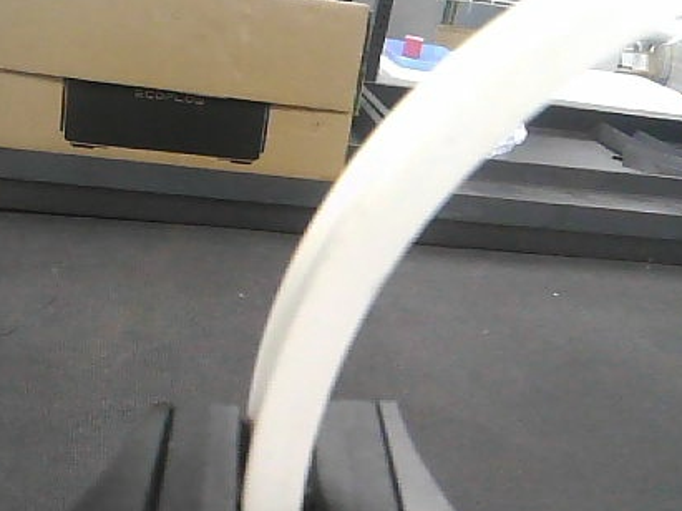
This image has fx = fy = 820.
Range to the white PVC pipe at (410,180)?
=> ~86 mm
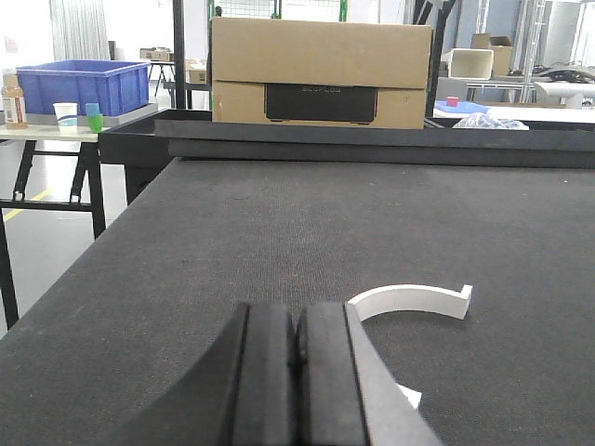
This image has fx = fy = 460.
Range to the blue bin at (81,85)?
=> ~1473 mm
